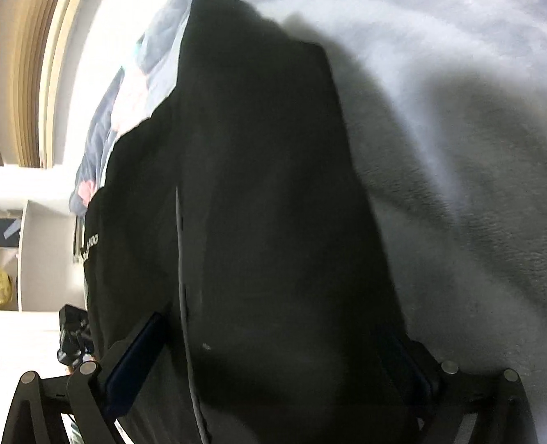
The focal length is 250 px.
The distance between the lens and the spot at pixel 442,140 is 8 cm.
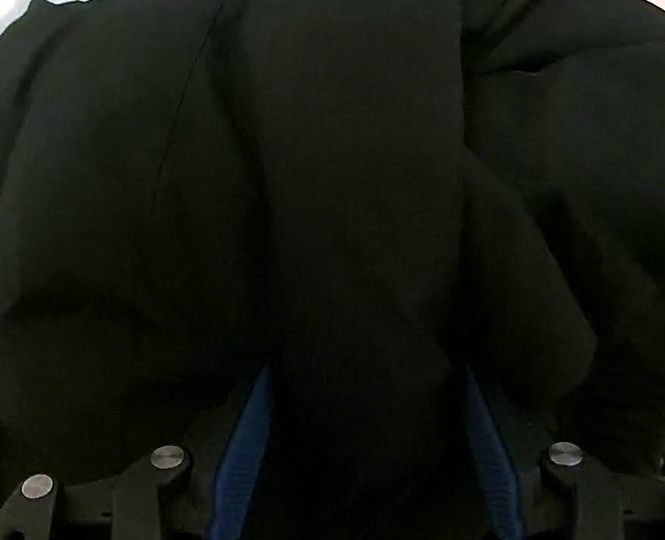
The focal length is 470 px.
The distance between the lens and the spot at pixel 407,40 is 11 cm.
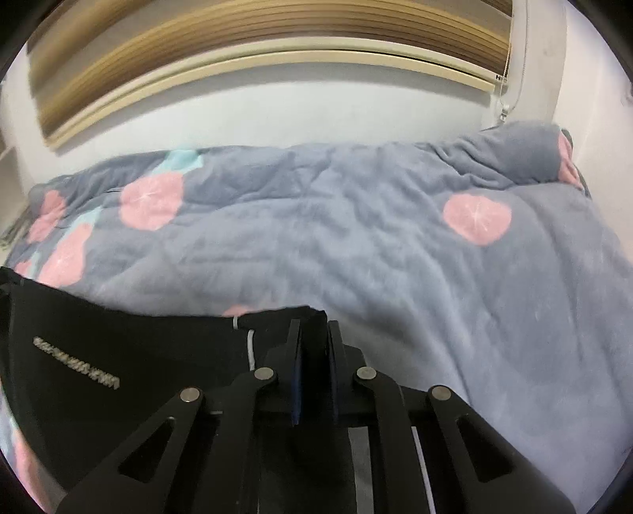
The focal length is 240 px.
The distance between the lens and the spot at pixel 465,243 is 34 cm.
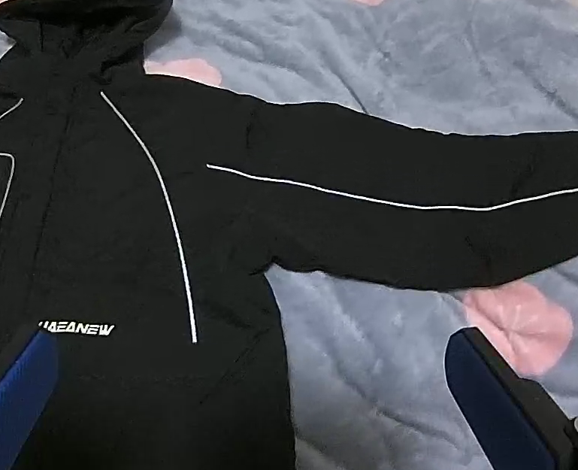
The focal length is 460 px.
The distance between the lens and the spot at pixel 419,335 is 45 cm.
